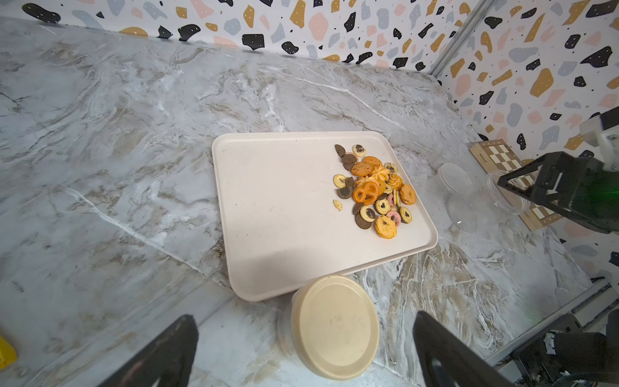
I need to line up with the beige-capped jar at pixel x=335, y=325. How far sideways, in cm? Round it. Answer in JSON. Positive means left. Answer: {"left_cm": -3}
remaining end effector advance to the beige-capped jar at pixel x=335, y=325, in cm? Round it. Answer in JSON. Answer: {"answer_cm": 6}
